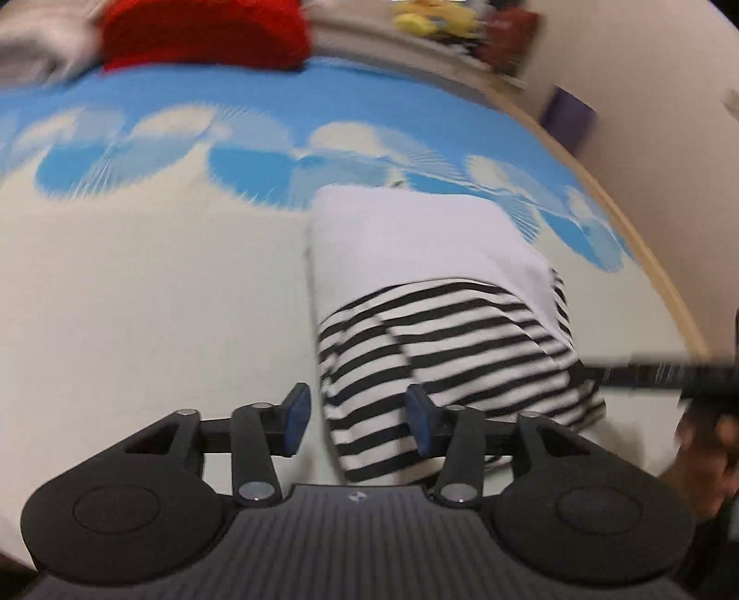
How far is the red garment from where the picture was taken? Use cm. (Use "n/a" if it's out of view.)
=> 56.3 centimeters
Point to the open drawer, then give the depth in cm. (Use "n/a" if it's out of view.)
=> n/a
